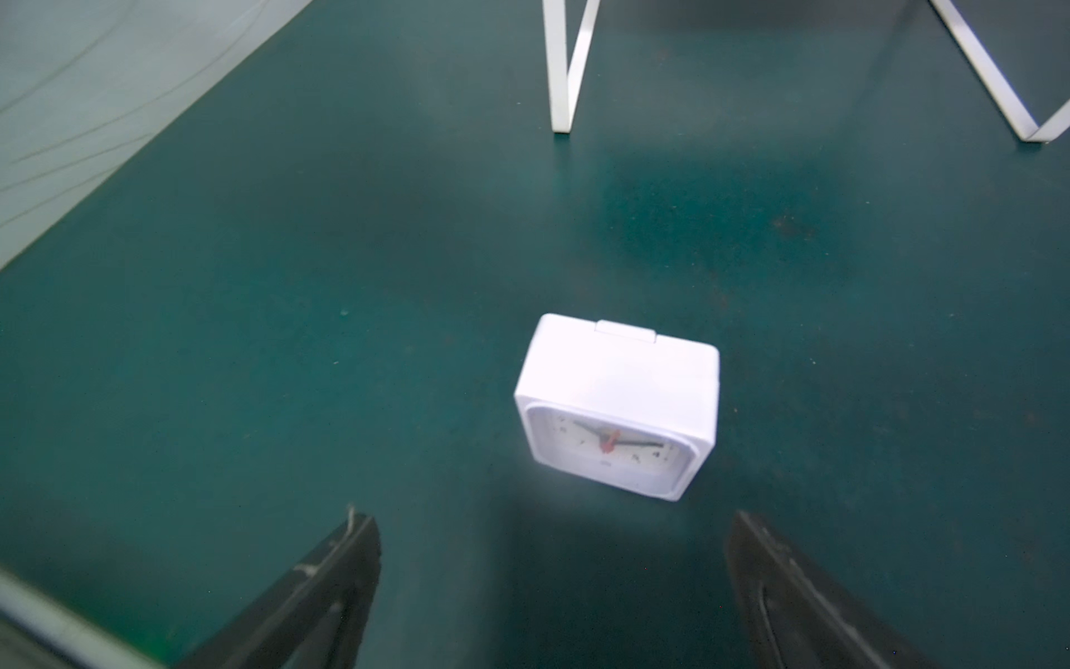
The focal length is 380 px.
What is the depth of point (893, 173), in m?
0.226
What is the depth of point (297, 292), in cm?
22.7
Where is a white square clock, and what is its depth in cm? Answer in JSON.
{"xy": [617, 405], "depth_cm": 11.3}
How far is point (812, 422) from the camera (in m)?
0.162
